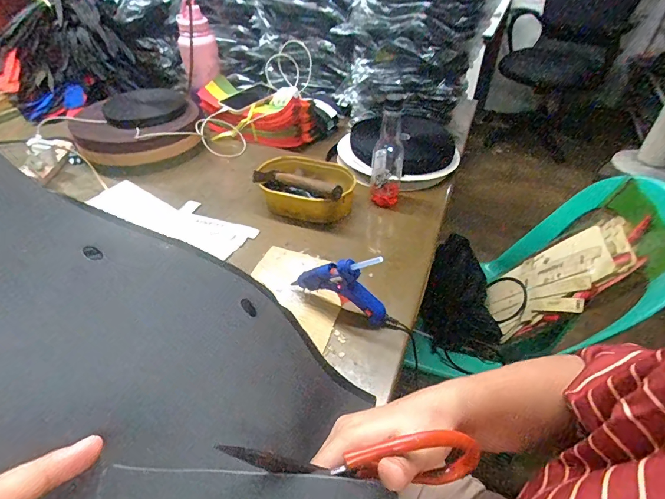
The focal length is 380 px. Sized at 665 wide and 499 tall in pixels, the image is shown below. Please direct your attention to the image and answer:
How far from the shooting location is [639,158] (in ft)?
5.97

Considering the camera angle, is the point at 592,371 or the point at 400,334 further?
the point at 400,334

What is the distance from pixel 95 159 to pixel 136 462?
795mm

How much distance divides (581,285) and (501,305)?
18.5 cm

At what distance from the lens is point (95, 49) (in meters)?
0.94

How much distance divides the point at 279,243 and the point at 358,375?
275mm

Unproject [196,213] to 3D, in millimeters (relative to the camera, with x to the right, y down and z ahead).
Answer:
(-252, -66, 701)

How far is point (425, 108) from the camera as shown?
0.92 metres

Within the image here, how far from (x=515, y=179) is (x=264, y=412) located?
1.54 meters

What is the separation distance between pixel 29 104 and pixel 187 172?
504 mm

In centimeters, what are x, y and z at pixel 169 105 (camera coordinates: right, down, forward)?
(-36.4, -32.2, 84.5)

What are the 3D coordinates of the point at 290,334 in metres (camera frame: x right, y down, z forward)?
(-0.037, 0.076, 0.339)

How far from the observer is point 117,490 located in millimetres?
168

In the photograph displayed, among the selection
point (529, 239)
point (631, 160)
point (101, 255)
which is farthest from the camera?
point (631, 160)

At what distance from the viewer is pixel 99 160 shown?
798mm

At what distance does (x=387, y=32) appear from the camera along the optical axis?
77.5cm

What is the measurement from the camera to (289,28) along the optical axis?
0.89 m

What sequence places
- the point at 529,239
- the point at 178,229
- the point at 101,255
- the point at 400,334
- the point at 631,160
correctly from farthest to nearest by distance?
the point at 631,160 > the point at 529,239 > the point at 178,229 > the point at 400,334 > the point at 101,255

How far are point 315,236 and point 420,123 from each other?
0.48 m

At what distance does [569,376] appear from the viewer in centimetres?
35.0

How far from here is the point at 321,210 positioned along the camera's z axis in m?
0.68

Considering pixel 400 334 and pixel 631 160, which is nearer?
pixel 400 334

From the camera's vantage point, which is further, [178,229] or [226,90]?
[226,90]
